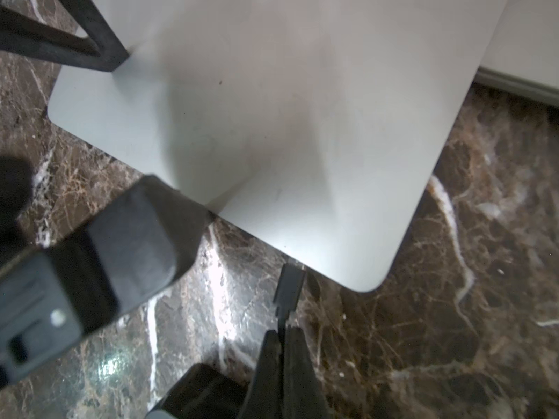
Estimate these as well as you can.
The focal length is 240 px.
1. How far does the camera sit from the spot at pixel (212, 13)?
12.1 cm
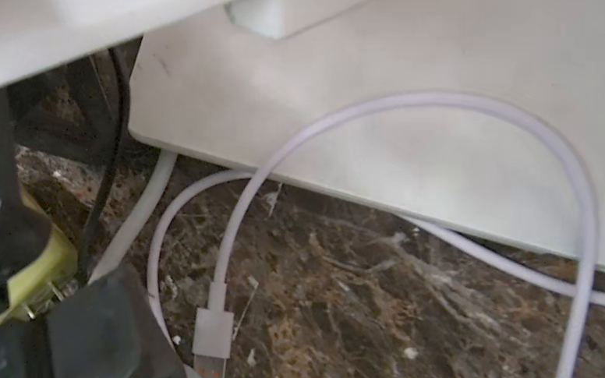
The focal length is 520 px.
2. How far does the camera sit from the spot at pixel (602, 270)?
21.6 cm
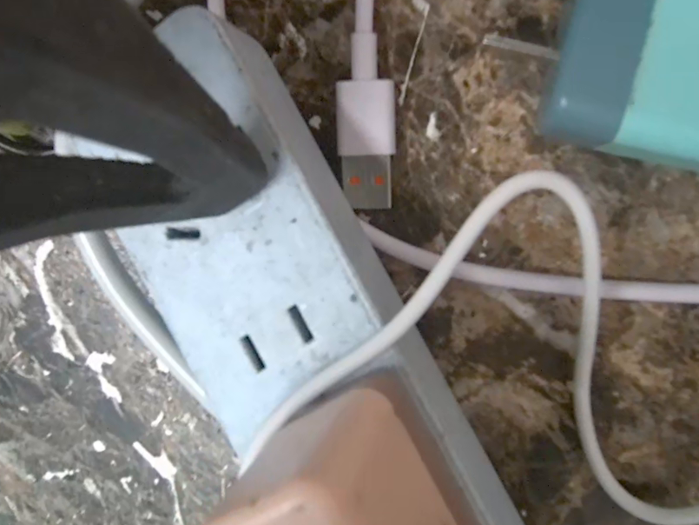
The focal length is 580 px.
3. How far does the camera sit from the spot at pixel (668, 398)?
13.6 cm
